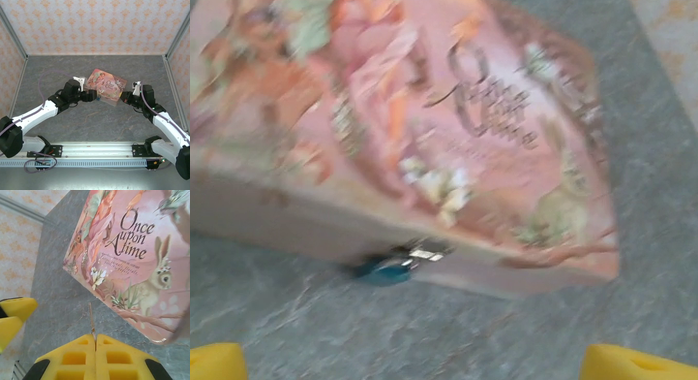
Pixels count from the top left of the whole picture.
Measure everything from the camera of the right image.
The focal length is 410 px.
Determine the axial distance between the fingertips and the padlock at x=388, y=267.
4.3 inches

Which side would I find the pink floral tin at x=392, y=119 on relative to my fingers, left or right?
left

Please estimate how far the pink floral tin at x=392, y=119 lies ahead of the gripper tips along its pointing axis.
4.8 inches

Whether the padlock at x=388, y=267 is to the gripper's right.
no

